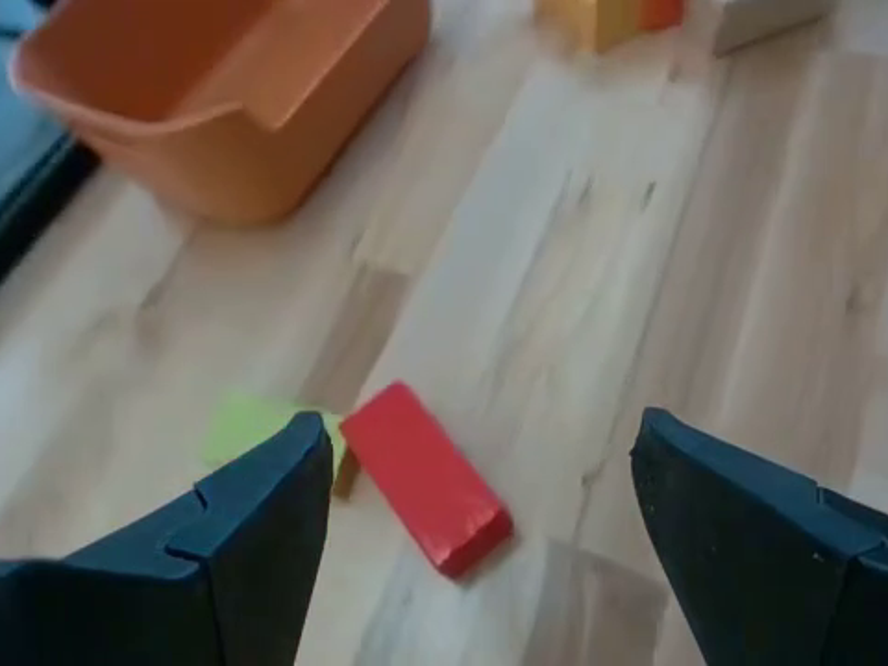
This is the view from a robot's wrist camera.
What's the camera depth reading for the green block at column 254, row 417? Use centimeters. 24.9
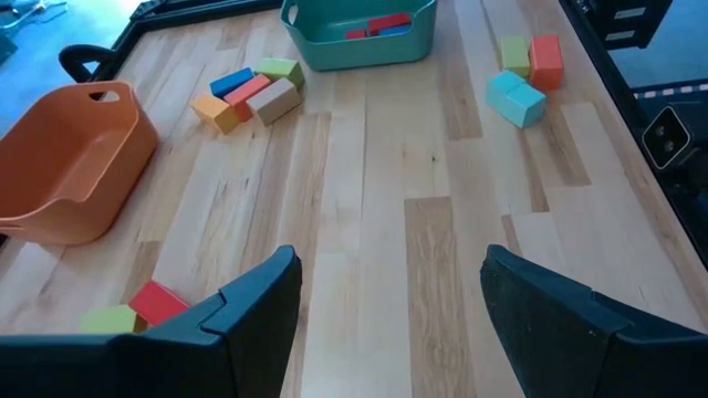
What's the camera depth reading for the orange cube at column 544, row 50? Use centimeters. 41.3
